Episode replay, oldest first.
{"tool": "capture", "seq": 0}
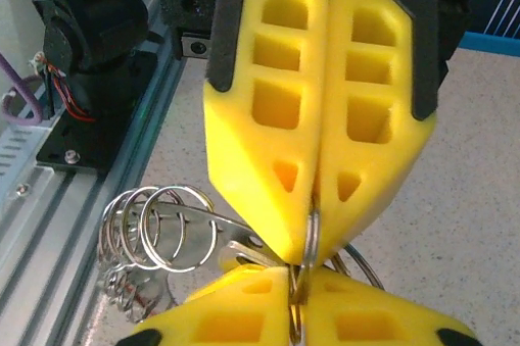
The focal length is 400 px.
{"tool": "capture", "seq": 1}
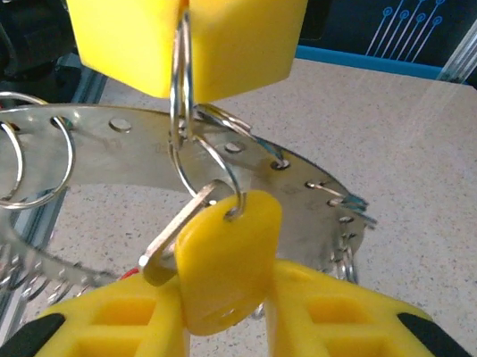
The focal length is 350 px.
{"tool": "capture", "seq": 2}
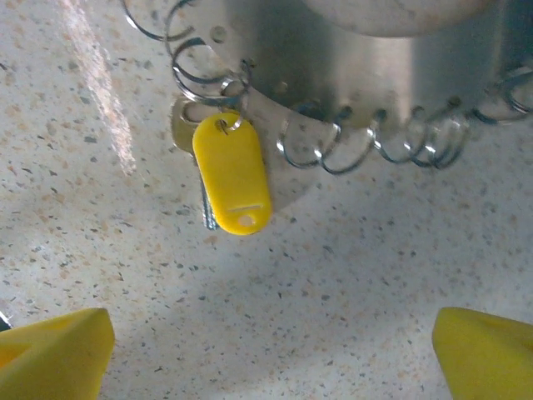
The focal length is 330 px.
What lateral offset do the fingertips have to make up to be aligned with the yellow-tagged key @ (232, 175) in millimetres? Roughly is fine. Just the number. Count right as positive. -14
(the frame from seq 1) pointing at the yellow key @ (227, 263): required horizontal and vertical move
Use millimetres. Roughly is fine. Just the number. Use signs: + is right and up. (+0, +18)
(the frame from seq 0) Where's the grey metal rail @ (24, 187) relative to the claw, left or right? left
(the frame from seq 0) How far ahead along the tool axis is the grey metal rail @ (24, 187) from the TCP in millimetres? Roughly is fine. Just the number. 241
